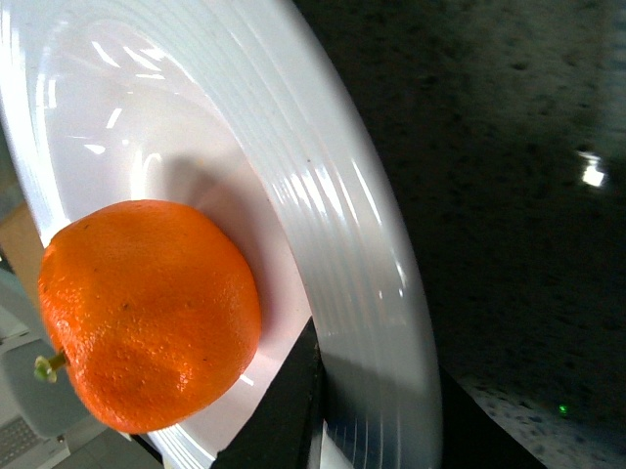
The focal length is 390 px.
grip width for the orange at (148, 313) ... 2.6 inches
